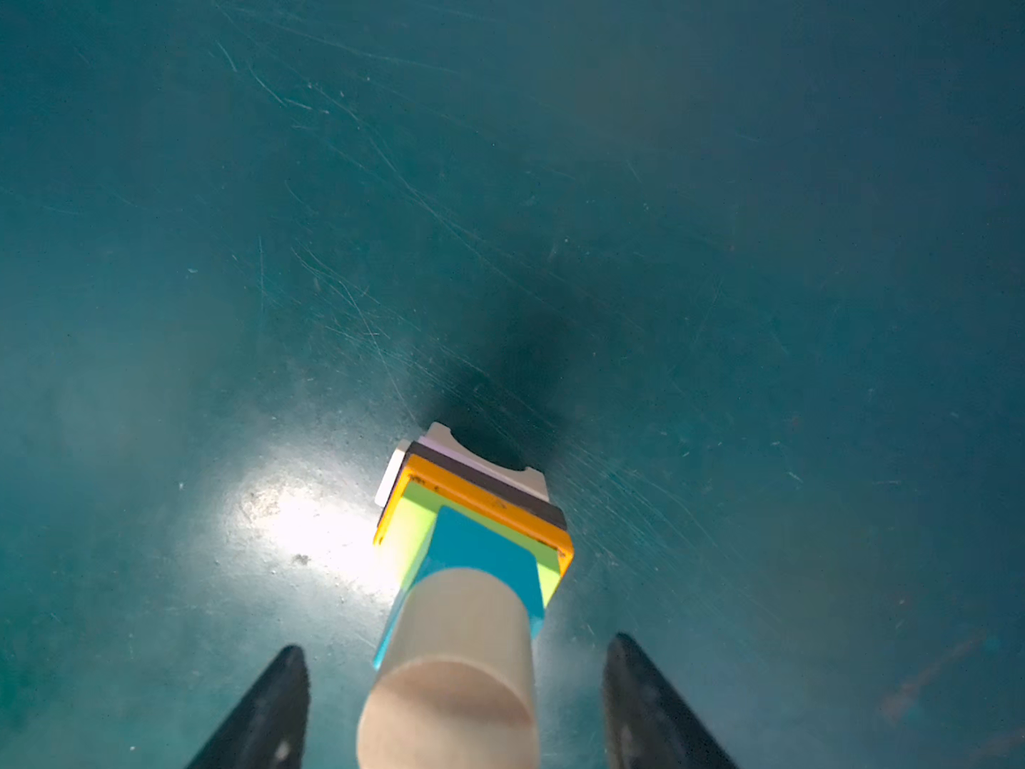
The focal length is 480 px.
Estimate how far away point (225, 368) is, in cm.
24.3
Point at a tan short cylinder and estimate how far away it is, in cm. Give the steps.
Location: (450, 718)
Edges: (366, 703), (534, 703)
Apparent span = 534 - 366 = 168 px
Physical span ≈ 2.7 cm
Depth = focal length · physical span / apparent span = 480 · 2.7 / 168 = 7.7 cm
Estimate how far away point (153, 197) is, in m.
0.231
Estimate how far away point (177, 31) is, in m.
0.216
